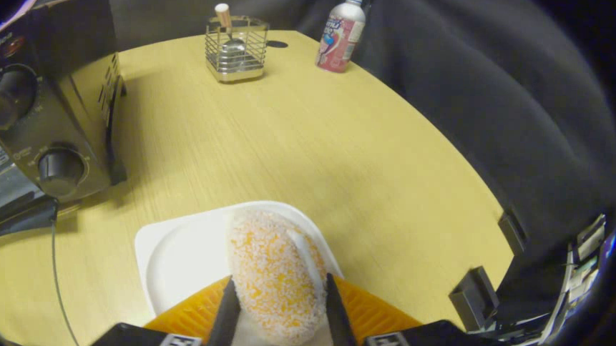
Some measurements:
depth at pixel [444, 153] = 30.6 centimeters
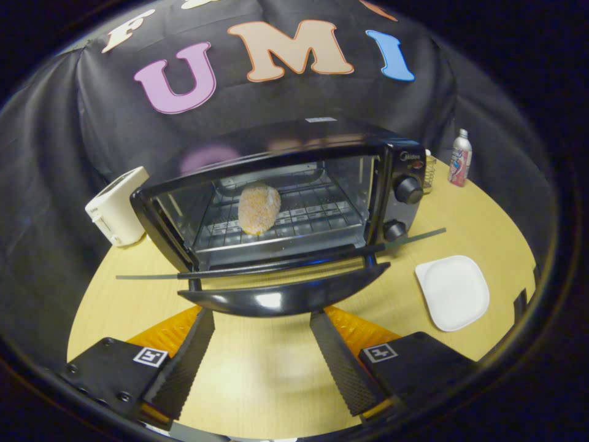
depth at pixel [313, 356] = 18.4 centimeters
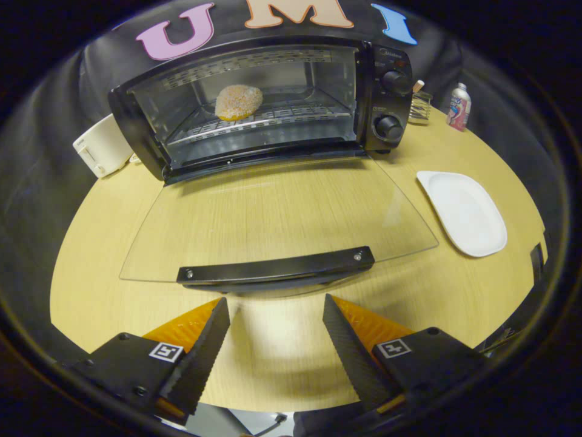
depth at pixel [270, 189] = 24.3 centimeters
